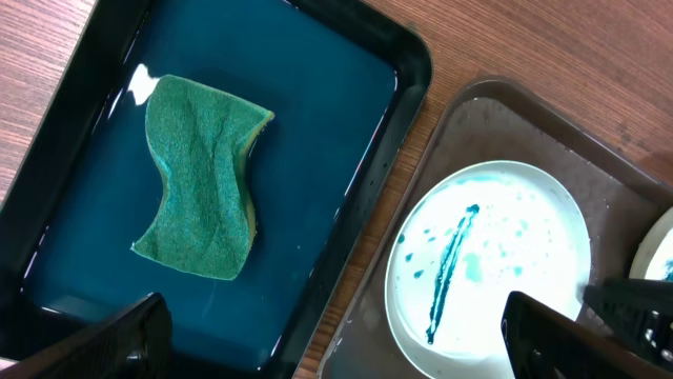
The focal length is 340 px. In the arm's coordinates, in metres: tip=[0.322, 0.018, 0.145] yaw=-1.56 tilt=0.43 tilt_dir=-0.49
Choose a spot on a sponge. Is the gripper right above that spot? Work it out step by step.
Sponge: pixel (204, 124)
Going straight down, the gripper lands at: (290, 218)
Error right in the picture ≈ -0.053 m
Error up in the picture ≈ 0.062 m
Picture right, in the arm's axes = (cos(yaw), sin(yaw)) = (cos(-1.56), sin(-1.56)) = (0.011, -1.000)
Picture up, in the arm's axes = (-sin(yaw), cos(yaw)) = (1.000, 0.011)
Move = error right * picture right + error up * picture up = -0.053 * (0.011, -1.000) + 0.062 * (1.000, 0.011) = (0.061, 0.054) m
New position = tip + move = (0.322, 0.018) + (0.061, 0.054) = (0.383, 0.072) m
Length of the move = sqrt(0.061^2 + 0.054^2) = 0.081 m
Lined up (within 0.02 m)? 0.081 >= 0.02, so no
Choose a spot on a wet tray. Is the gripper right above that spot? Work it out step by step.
Wet tray: pixel (319, 59)
Going straight down, the gripper lands at: (290, 218)
Error right in the picture ≈ 0.019 m
Error up in the picture ≈ 0.113 m
Picture right, in the arm's axes = (cos(yaw), sin(yaw)) = (cos(-1.56), sin(-1.56)) = (0.011, -1.000)
Picture up, in the arm's axes = (-sin(yaw), cos(yaw)) = (1.000, 0.011)
Move = error right * picture right + error up * picture up = 0.019 * (0.011, -1.000) + 0.113 * (1.000, 0.011) = (0.113, -0.018) m
New position = tip + move = (0.322, 0.018) + (0.113, -0.018) = (0.435, 0.000) m
Length of the move = sqrt(0.113^2 + (-0.018)^2) = 0.114 m
Lined up (within 0.02 m)? 0.114 >= 0.02, so no
